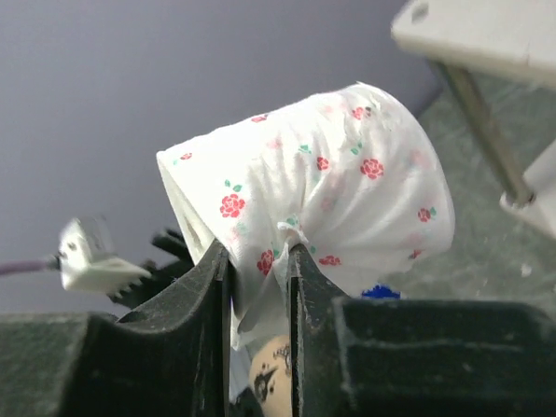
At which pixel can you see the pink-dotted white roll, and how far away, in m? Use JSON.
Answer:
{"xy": [321, 184], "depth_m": 0.142}

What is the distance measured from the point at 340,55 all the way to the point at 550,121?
1.046 feet

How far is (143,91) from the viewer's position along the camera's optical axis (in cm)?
50.9

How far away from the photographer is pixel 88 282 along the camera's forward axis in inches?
11.89

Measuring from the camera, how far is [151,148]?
0.555m

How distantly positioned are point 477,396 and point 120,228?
0.642 metres

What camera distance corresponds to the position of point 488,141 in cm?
34.6

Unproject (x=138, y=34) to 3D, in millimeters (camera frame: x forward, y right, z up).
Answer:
(471, -181, 227)

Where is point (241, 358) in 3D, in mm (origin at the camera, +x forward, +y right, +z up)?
(709, -71, -289)

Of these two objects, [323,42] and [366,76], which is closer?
[323,42]

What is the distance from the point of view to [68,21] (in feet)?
1.442

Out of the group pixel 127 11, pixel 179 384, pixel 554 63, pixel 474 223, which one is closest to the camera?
pixel 179 384

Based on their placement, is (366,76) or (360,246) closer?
(360,246)

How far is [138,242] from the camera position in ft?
2.084

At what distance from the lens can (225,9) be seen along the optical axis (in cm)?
49.1

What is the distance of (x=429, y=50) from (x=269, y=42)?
0.338 meters

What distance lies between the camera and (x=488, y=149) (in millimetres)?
355

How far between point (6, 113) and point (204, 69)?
0.853ft
